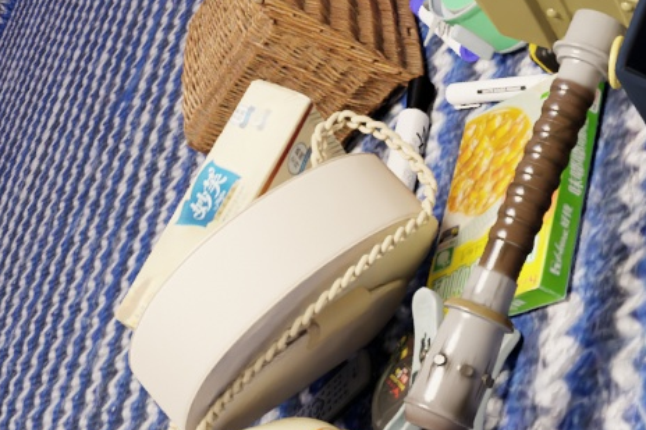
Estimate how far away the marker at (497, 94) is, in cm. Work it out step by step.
Edge pixels: (443, 92), (552, 80)
Actual span across the line of sight ≈ 8.1 cm
Span in the image = √((552 - 443)² + (92 - 80)²) = 110 px
Focal length ≈ 1280 px
Depth = focal length × actual span / span in the image = 1280 × 8.1 / 110 = 94.3 cm
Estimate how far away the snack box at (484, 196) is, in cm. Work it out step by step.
Edge pixels: (598, 96), (555, 303)
Actual span across the line of sight ≈ 14.2 cm
Span in the image = √((598 - 555)² + (303 - 96)²) = 211 px
Depth = focal length × actual span / span in the image = 1280 × 14.2 / 211 = 86.1 cm
